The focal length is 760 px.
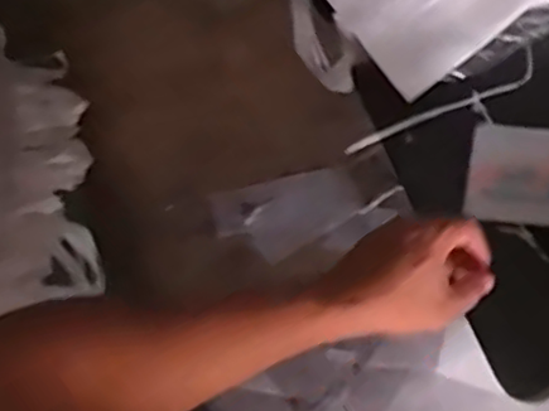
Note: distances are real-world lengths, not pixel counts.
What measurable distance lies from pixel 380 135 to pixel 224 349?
35.0cm

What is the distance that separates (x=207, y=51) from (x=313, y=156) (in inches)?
14.37

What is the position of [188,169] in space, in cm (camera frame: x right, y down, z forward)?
(-19.8, -8.9, 187.7)

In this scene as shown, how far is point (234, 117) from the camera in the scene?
6.183 ft

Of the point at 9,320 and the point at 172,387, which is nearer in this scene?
the point at 9,320

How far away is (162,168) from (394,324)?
4.501 ft

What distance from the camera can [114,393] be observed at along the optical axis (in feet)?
1.64

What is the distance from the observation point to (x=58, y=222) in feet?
4.24

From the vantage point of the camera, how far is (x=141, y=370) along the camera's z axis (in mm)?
505

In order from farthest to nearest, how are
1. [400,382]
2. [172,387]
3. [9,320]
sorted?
[400,382]
[172,387]
[9,320]

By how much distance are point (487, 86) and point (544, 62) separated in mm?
70

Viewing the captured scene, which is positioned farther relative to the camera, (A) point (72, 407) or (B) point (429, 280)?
(B) point (429, 280)

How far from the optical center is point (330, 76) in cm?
100.6

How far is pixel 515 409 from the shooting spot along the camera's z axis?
145.8 cm

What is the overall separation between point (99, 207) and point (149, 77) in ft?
1.13

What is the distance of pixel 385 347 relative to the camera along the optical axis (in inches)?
59.23

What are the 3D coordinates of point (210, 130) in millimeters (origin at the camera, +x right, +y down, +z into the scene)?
(-150, -184, 1887)

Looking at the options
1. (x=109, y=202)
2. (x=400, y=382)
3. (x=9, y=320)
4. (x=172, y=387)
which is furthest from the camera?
(x=109, y=202)

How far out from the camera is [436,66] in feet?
2.48

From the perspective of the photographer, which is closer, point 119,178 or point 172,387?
point 172,387

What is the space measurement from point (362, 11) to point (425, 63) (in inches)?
3.52

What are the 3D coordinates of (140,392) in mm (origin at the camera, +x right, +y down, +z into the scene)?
(-80, 115, 507)

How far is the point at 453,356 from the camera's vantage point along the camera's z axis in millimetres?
1498
